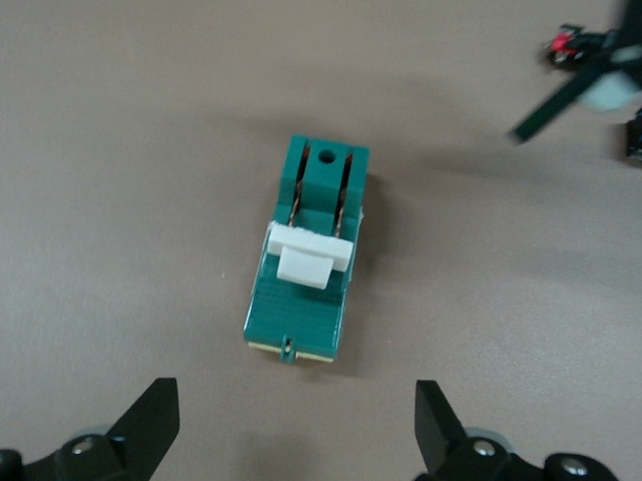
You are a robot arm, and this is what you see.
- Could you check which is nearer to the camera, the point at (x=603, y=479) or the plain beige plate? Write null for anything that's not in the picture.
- null
- Is it the case that the point at (x=317, y=104) is closer to the camera than the point at (x=251, y=439)?
- No
- What's the distance from my viewpoint to the switch? Round it. Write null for anything that's not in the picture.
- Approximately 18 cm
